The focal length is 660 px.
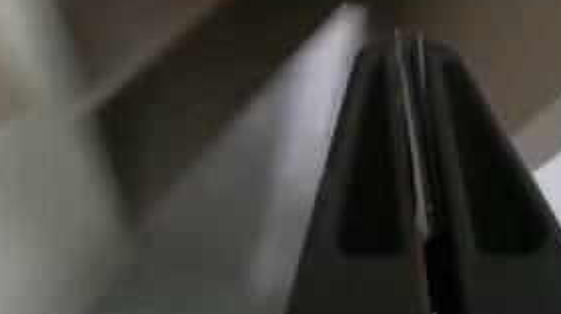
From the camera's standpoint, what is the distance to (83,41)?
39.0 centimetres

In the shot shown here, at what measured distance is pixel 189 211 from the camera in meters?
0.789

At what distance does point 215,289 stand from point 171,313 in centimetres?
5.3

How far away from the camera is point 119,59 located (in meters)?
0.394

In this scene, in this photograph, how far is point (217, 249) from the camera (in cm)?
78.6

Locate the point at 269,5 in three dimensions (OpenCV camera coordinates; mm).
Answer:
(-11, -167, 713)

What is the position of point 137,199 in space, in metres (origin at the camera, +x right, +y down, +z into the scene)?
(-0.130, 0.037, 0.634)

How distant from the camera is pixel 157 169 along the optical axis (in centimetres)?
64.4

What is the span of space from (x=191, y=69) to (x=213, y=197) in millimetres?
184

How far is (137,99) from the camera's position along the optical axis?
0.659m

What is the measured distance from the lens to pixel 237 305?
774 mm

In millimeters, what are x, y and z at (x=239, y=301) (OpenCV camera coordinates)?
(-43, 162, 776)

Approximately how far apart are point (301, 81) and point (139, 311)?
13.38 inches

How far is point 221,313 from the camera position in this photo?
0.767 metres

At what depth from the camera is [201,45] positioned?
68.8 centimetres
